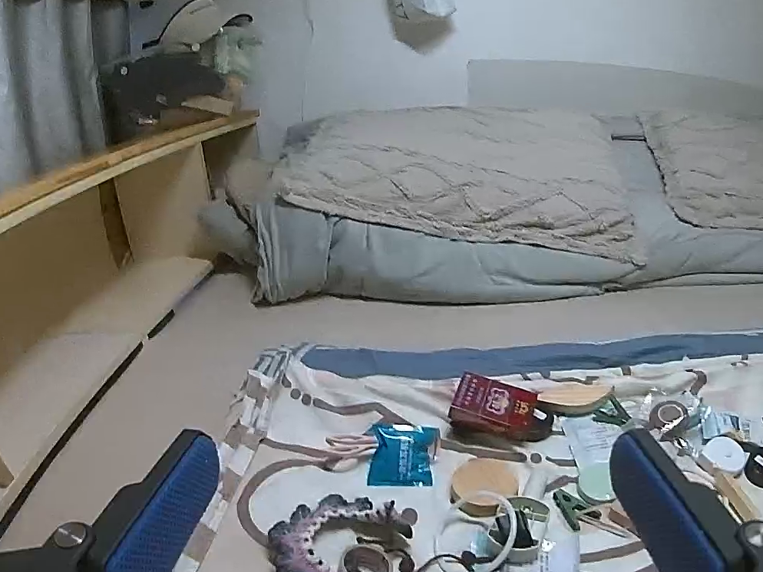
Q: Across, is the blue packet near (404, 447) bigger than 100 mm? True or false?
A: False.
